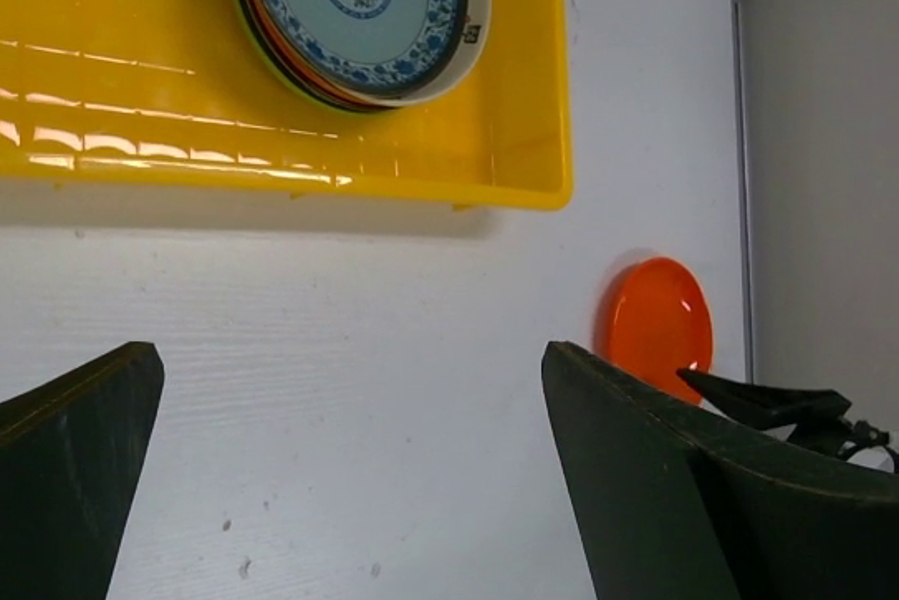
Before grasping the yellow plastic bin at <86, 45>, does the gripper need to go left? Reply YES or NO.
YES
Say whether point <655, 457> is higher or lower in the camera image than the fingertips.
In the camera image, point <655, 457> appears lower than the fingertips.
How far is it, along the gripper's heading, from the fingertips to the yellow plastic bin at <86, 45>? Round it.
That'd be 21 cm.
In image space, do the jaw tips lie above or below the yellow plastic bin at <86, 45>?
The jaw tips appear below the yellow plastic bin at <86, 45> in the photo.
